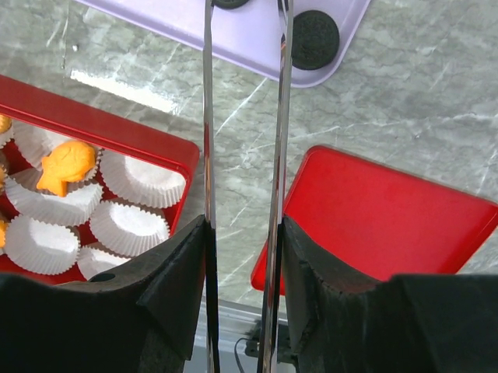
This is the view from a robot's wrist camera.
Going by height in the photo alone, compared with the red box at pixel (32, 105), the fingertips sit lower.
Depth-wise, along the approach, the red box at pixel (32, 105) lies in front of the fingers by 12 centimeters.
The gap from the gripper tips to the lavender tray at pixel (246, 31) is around 18 centimeters.
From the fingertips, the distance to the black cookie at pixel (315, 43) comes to 18 centimeters.
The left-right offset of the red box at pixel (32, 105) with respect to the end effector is 17 centimeters to the left.
